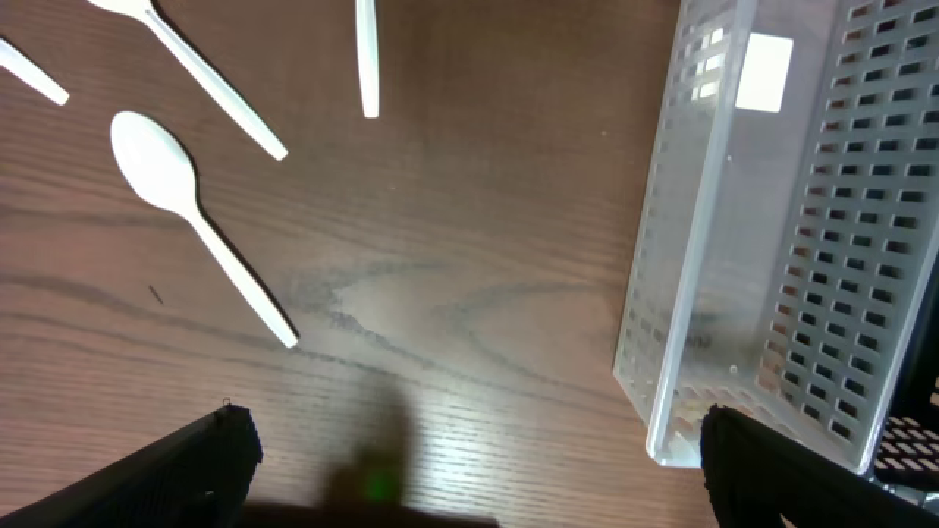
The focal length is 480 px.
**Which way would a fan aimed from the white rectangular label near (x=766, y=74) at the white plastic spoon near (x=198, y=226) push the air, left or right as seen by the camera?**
Left.

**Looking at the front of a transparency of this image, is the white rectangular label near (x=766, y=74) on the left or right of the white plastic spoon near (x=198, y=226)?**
Right.

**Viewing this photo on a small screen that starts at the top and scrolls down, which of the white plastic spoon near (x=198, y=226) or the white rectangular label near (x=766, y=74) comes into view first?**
The white rectangular label.

